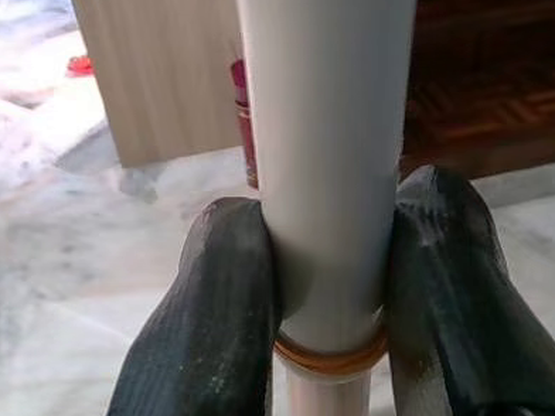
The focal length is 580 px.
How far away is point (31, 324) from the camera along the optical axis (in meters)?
1.059

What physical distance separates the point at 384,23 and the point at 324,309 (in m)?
0.047

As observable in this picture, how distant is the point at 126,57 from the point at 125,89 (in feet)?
0.263

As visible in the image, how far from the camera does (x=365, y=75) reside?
66mm

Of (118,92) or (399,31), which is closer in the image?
(399,31)

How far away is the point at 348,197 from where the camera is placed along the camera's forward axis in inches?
3.04

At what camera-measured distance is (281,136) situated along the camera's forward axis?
0.240ft

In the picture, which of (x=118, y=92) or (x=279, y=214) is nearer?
(x=279, y=214)

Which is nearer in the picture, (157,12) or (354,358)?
(354,358)

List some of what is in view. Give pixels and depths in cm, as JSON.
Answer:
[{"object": "broom handle", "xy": [326, 120], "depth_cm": 7.0}]

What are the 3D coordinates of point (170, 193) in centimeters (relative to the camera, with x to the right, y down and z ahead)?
(-24.5, -3.5, 132.6)

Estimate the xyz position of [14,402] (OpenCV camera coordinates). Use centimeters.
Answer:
(-42.3, 31.3, 94.1)

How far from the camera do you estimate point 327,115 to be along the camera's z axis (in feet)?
0.227

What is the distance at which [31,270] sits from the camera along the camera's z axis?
1170 millimetres

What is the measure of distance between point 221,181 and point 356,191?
4.180ft

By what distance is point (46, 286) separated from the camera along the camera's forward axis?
112.9 cm

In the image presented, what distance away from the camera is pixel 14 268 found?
1178mm

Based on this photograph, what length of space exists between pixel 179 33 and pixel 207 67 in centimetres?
10.2
